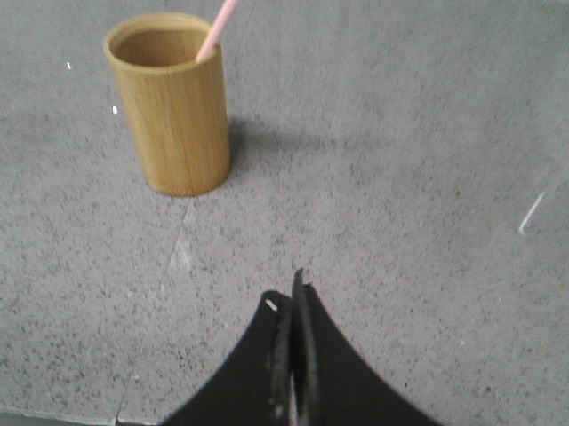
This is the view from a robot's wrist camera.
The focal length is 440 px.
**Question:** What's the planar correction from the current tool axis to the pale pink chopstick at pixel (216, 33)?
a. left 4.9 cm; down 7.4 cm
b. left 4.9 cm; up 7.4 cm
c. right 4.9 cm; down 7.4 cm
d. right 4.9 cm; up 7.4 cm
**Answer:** b

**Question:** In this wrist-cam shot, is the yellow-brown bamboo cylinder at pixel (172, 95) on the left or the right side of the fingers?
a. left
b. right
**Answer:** a

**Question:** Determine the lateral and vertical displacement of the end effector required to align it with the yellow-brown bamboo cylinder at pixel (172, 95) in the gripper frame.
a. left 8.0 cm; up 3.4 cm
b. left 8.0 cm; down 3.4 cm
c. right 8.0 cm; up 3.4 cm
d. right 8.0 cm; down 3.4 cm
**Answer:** a

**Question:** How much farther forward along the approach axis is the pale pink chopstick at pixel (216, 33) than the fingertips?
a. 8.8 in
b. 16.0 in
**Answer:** a

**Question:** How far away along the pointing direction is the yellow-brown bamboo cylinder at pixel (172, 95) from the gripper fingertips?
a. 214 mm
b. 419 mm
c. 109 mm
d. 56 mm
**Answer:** a

